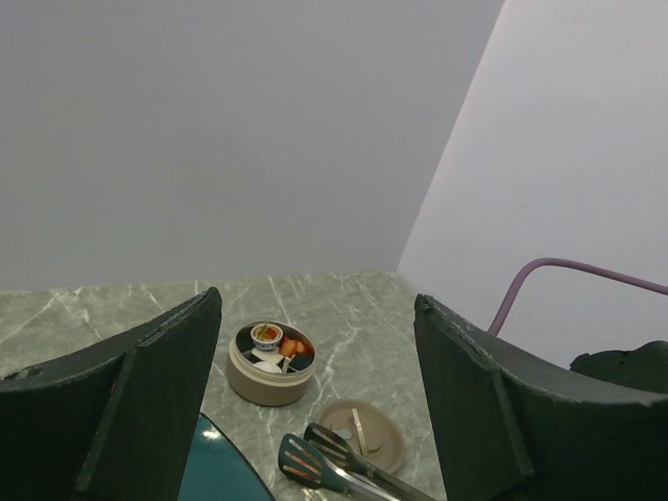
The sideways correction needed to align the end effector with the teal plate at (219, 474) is 104 mm to the left.
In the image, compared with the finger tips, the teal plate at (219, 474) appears lower.
